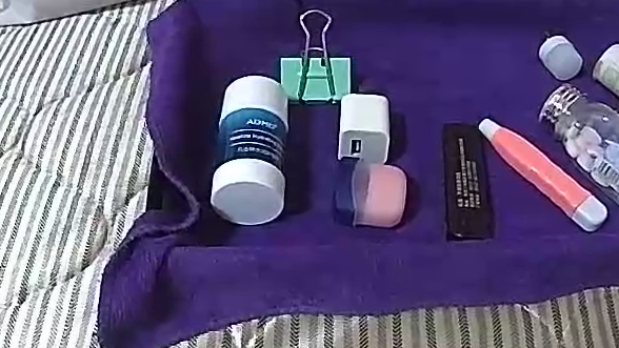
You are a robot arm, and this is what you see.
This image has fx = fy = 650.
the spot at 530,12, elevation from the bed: 3 cm
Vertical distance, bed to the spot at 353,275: 3 cm
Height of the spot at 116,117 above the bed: 0 cm
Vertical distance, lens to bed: 27 cm
